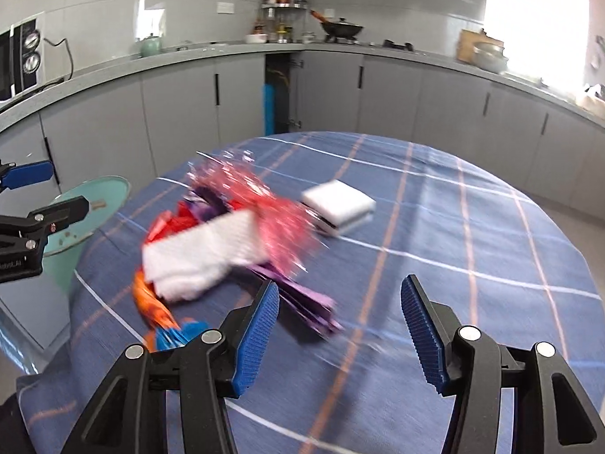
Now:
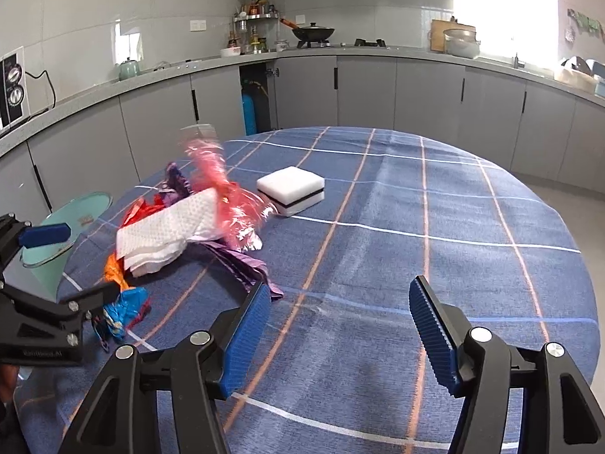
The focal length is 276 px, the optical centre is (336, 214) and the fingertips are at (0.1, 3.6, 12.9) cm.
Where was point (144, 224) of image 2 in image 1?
[177, 243]
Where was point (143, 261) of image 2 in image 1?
[178, 286]
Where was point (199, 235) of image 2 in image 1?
[243, 258]
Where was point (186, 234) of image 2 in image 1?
[227, 256]
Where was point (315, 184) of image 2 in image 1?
[366, 205]
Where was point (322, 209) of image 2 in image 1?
[370, 233]
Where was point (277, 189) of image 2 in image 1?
[326, 207]
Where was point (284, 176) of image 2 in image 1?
[332, 192]
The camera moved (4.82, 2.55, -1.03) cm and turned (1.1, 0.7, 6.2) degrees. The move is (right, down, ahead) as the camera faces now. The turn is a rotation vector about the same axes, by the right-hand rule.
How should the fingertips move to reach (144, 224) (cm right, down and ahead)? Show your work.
Same point in image 1: (177, 243)
Lens distortion: too large to triangulate
Depth by eye ≈ 20.3 cm
Right of the camera ≈ -17.2 cm
Down from the camera ≈ 0.9 cm
Offset = (right, down, depth) - fingertips = (-17.2, 0.9, 20.3) - (0.1, 3.6, 12.9) = (-17.3, -2.7, 7.4) cm
Between the fingers? no
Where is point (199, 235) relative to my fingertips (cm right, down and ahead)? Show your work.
Same point in image 1: (243, 258)
Lens distortion: too large to triangulate
Depth by eye ≈ 21.1 cm
Right of the camera ≈ -11.5 cm
Down from the camera ≈ 1.8 cm
Offset = (right, down, depth) - fingertips = (-11.5, 1.8, 21.1) - (0.1, 3.6, 12.9) = (-11.6, -1.8, 8.2) cm
Between the fingers? no
